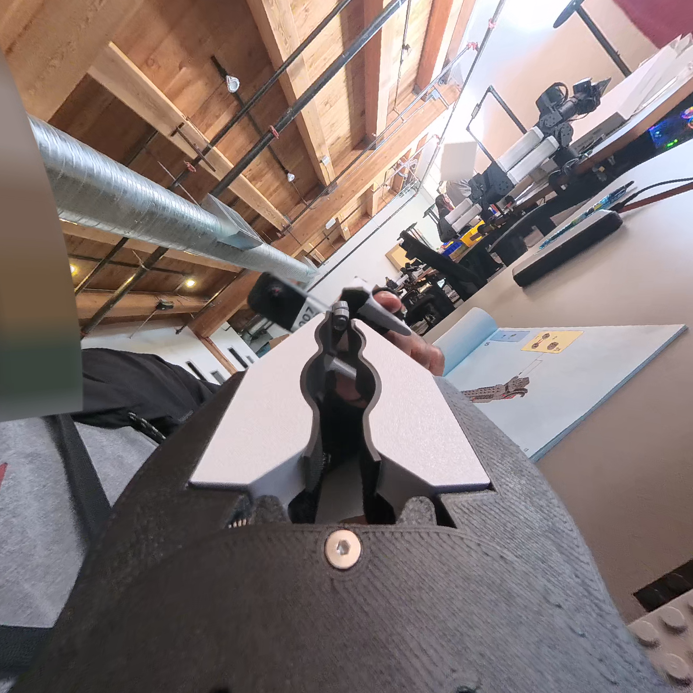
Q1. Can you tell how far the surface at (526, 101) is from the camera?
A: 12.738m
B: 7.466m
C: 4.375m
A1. C

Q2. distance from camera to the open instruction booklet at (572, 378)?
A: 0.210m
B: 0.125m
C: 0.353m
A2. A

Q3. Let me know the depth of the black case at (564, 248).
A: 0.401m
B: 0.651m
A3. A

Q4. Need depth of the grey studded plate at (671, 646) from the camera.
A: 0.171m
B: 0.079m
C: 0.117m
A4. B

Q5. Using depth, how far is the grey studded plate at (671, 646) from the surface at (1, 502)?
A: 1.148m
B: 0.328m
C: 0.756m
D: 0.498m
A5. B

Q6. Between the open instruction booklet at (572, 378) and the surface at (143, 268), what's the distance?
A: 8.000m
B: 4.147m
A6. B

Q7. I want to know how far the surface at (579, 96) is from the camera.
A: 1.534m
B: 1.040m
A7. B

